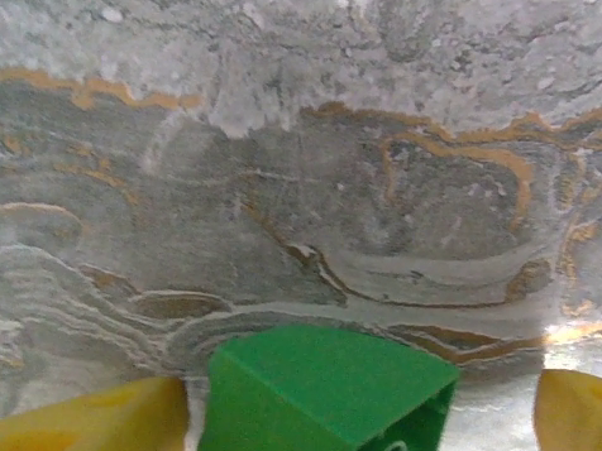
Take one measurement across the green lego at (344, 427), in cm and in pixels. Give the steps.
Physical size ≈ 4.1 cm
Endpoints: (206, 416), (441, 435)
Size in pixels = √((441 − 206)² + (435 − 416)²) = 236 px
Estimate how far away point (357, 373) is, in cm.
7.9
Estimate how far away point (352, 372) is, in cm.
7.9
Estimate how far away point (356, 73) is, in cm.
8.2
